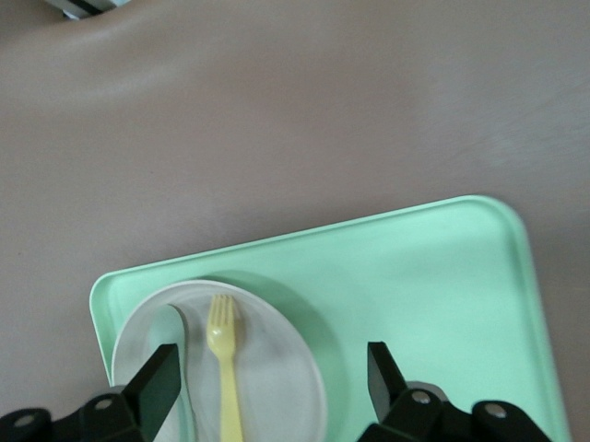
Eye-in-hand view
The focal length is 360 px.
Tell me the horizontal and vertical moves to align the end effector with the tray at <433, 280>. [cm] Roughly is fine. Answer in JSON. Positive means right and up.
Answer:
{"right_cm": 12, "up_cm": 0}
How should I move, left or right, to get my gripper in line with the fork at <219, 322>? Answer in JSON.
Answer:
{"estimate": "left"}
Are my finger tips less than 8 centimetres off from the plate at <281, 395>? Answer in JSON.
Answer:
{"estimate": false}
